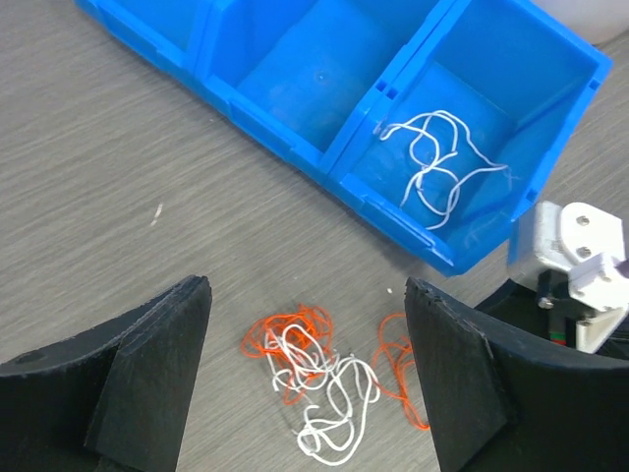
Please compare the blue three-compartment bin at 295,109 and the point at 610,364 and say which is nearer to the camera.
the point at 610,364
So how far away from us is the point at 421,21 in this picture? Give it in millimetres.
414 millimetres
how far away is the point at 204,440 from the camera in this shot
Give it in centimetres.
33 centimetres
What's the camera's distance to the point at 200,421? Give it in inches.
13 inches
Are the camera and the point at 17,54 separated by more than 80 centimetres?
no
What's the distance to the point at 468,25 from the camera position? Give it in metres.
0.39 metres
